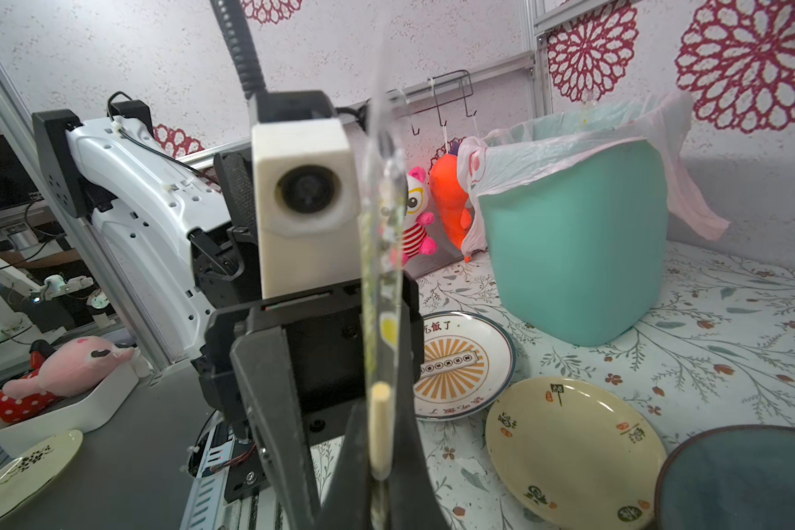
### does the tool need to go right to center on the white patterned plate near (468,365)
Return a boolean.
True

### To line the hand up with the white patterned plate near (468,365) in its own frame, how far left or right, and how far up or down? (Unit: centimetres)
12.3 cm right and 24.9 cm down

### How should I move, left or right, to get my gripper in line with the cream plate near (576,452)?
Right

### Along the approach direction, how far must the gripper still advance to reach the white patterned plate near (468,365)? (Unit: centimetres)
26.3 cm

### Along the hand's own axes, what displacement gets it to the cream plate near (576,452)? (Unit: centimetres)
19.2 cm right, 21.8 cm down and 12.9 cm forward

